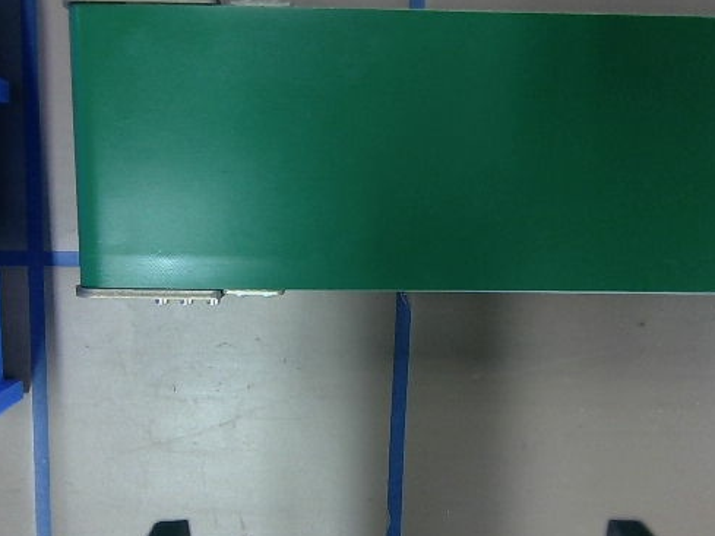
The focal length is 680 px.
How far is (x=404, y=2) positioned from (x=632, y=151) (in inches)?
6.57

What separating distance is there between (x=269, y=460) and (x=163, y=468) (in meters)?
0.07

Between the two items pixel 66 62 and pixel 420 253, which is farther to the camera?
pixel 66 62

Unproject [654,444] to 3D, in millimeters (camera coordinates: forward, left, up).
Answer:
(466, -205, -122)

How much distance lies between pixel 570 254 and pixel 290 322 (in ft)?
0.60

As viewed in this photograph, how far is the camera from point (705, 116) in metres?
0.38

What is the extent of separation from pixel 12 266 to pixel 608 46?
0.38m

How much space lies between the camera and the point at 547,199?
1.239 ft

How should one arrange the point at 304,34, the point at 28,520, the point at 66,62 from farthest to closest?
the point at 28,520 > the point at 66,62 > the point at 304,34

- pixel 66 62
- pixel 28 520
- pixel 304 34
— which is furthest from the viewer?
pixel 28 520

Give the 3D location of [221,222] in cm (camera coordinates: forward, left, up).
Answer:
(37.2, 7.4, 2.5)

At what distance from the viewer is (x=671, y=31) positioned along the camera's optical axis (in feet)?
1.22

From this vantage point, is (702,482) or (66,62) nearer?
(66,62)

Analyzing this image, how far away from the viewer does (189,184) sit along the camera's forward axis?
1.212 ft

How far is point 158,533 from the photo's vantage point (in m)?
0.14

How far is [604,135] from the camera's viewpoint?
37.6 centimetres

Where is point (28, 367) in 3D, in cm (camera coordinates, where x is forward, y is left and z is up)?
(44.4, 21.7, -6.6)

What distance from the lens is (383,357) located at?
453 millimetres

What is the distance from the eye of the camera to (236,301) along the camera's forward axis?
0.45m

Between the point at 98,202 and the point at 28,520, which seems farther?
the point at 28,520

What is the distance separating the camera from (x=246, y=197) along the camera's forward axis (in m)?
0.37

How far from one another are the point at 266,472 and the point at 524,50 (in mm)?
311

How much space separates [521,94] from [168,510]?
0.35 m
